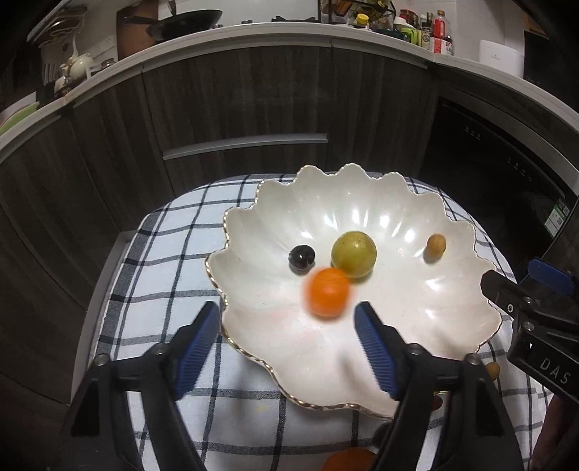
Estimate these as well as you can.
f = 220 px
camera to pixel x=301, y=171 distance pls Approximately 10.4 inches.
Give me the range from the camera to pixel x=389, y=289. About 8.6 inches.
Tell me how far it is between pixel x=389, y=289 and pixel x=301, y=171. I get 6.8 inches.
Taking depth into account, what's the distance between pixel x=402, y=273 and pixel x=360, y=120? 24.6 inches
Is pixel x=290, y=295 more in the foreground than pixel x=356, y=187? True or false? True.
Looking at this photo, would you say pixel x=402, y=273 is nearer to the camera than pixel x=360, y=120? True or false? True.
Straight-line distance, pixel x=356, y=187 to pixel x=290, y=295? My estimate is 6.5 inches.
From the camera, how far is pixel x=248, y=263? Around 8.4 inches.
